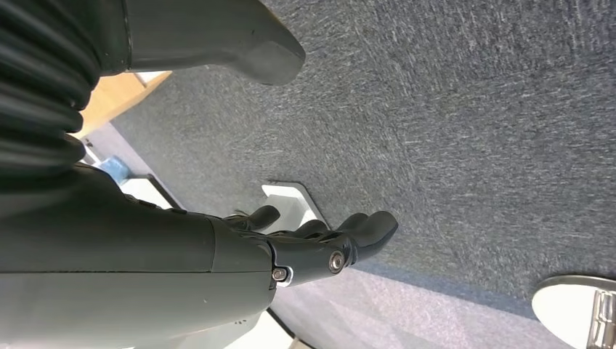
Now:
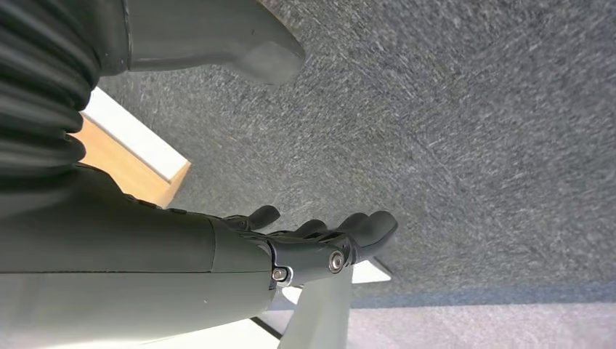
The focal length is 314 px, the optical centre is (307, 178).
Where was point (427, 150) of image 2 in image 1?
[402, 145]
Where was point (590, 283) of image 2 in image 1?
[486, 291]
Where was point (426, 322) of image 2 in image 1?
[348, 280]
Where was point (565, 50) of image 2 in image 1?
[549, 109]
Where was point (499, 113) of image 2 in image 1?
[474, 139]
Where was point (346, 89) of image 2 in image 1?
[348, 63]
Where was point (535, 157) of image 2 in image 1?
[488, 185]
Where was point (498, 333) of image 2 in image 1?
[403, 305]
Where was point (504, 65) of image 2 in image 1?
[495, 100]
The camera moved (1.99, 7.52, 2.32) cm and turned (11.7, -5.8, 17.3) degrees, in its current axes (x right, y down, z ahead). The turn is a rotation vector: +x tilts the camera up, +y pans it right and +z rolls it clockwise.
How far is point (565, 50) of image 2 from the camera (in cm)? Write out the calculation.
In image 1: (549, 109)
Lens distortion: small
Without the rotation = (549, 109) rotated by (-11.7, 5.8, -17.3) degrees = (566, 95)
Shift in y = 95 - 50 = 45 px
Pixels from centre = 95 - 178 = -83 px
Depth = (focal length · move down - pixels from centre · move ahead) / shift = (314 · 7.52 - (-83) · 2.32) / 45 = (2361.28 - (-192.56)) / 45 = 2553.84 / 45 = 56.8 cm
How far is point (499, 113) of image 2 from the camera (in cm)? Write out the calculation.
In image 1: (474, 139)
Lens distortion: small
Without the rotation = (474, 139) rotated by (-11.7, 5.8, -17.3) degrees = (502, 147)
Shift in y = 147 - 113 = 34 px
Pixels from centre = 147 - 178 = -31 px
Depth = (focal length · move down - pixels from centre · move ahead) / shift = (314 · 7.52 - (-31) · 2.32) / 34 = (2361.28 - (-71.92)) / 34 = 2433.2 / 34 = 71.6 cm
